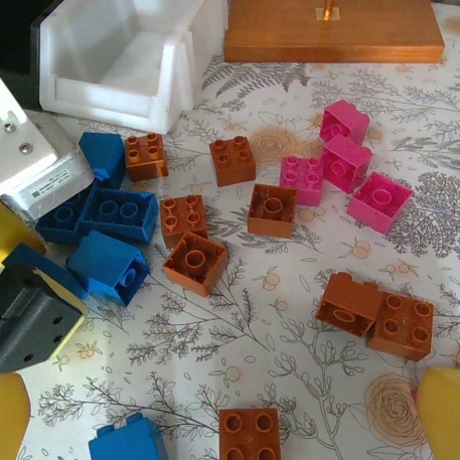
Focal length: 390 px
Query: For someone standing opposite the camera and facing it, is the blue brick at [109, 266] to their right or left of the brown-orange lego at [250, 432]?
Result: Right
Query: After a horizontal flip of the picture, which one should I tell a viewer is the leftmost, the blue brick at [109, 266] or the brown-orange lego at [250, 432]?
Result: The brown-orange lego
